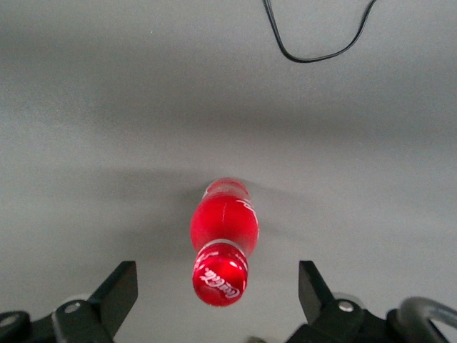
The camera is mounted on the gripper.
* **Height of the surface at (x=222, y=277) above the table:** 0.181 m
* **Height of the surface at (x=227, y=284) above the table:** 0.181 m
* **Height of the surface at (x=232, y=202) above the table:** 0.115 m
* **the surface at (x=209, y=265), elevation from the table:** 0.179 m
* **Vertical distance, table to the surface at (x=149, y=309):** 0.000 m
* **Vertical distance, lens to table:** 0.301 m
